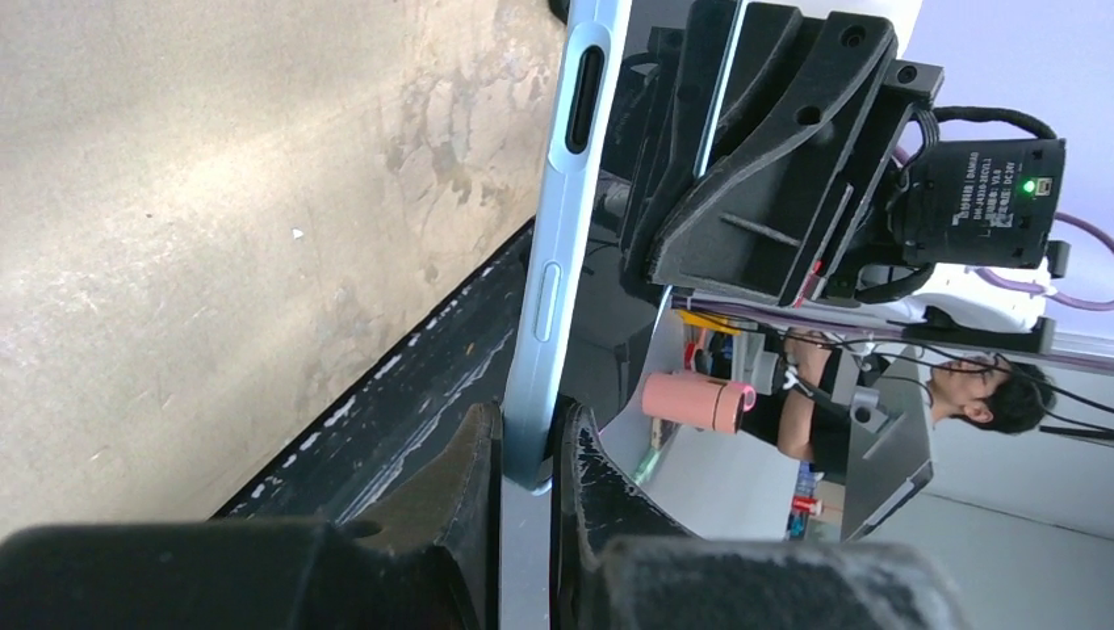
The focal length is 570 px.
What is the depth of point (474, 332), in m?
0.434
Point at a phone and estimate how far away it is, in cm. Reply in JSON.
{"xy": [593, 45], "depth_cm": 10.7}
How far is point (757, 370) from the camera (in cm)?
147.5
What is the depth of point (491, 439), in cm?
12.4
